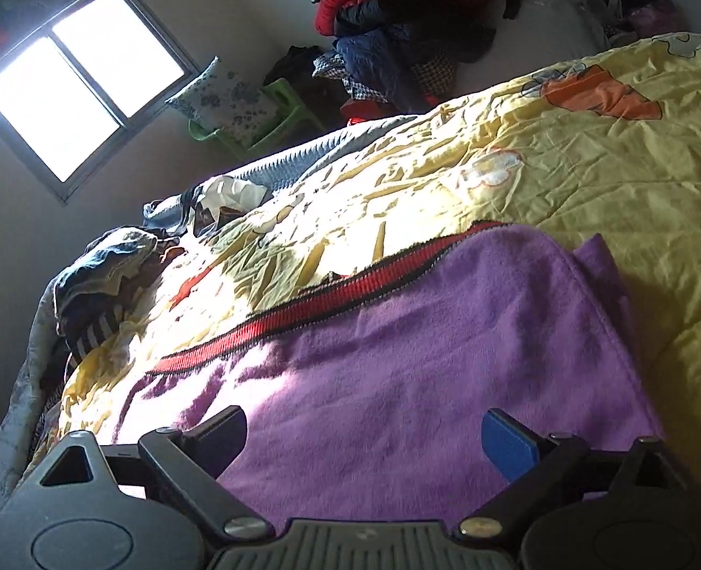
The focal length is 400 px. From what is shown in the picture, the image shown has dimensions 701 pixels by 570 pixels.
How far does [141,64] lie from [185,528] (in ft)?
8.59

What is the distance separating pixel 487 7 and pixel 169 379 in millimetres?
1419

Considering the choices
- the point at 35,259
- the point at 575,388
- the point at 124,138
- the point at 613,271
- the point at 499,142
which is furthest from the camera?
the point at 124,138

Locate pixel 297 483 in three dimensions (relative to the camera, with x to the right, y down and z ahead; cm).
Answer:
(-3.2, 11.4, 21.1)

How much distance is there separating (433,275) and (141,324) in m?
0.55

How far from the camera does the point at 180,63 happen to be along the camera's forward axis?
205.1cm

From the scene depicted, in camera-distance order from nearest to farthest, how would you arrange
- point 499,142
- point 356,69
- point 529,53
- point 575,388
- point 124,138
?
point 575,388 → point 499,142 → point 529,53 → point 356,69 → point 124,138

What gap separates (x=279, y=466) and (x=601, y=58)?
524 millimetres

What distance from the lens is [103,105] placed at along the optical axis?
1802 mm

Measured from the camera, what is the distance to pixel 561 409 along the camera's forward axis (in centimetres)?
15.4

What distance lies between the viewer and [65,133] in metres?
1.70

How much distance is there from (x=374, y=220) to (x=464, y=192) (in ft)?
0.31

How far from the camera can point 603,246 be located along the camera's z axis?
18.6 cm

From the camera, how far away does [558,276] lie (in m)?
0.19

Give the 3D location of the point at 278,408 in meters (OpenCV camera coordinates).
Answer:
(-0.050, 0.085, 0.266)

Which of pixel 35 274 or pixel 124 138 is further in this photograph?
pixel 124 138

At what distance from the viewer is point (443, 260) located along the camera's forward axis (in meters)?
0.26

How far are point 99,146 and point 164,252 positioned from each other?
5.002 feet

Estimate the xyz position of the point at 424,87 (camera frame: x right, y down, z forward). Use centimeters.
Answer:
(23.6, -65.5, 119.5)

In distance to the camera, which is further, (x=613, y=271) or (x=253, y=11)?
(x=253, y=11)

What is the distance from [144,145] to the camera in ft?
6.43

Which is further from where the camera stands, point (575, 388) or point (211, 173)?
point (211, 173)

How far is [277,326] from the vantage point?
1.062ft
